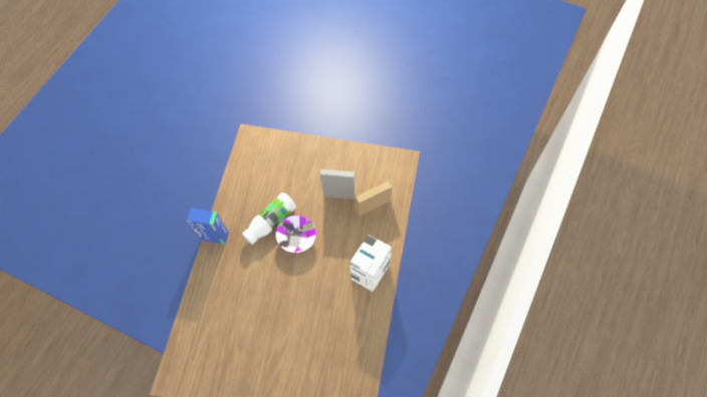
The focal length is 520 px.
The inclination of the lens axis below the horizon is 62 degrees.
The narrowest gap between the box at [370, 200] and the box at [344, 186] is 2 cm.
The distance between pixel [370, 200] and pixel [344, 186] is 6 cm.
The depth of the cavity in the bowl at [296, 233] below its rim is 2 cm.
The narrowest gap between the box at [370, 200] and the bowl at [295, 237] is 10 cm.
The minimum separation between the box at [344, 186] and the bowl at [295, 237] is 7 cm.
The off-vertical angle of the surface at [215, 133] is 90 degrees.
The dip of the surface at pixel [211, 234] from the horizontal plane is 90 degrees.
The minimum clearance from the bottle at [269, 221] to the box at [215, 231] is 4 cm.
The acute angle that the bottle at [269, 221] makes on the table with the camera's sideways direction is 47 degrees.
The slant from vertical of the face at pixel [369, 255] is 90 degrees.
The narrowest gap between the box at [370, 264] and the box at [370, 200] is 9 cm.
